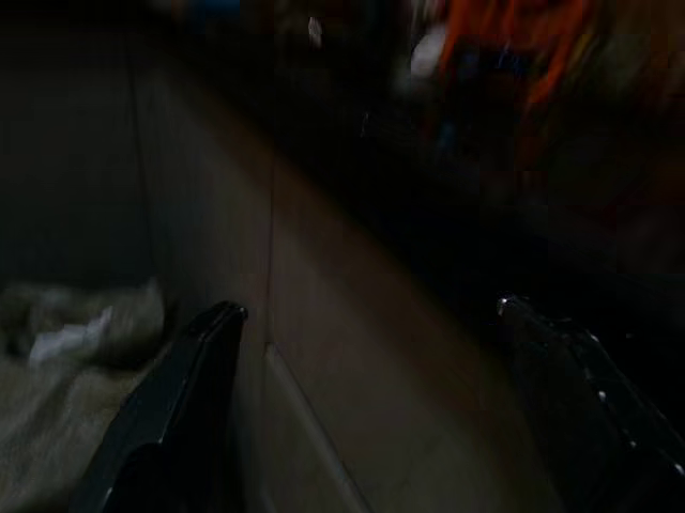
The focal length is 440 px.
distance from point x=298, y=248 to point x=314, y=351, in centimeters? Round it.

about 8 centimeters

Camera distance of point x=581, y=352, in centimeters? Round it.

about 8 centimeters

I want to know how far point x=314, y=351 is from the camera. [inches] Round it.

about 12 inches

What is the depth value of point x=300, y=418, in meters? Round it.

about 0.36 meters

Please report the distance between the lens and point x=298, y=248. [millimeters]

about 312 millimeters

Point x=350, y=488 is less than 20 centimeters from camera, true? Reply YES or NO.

NO

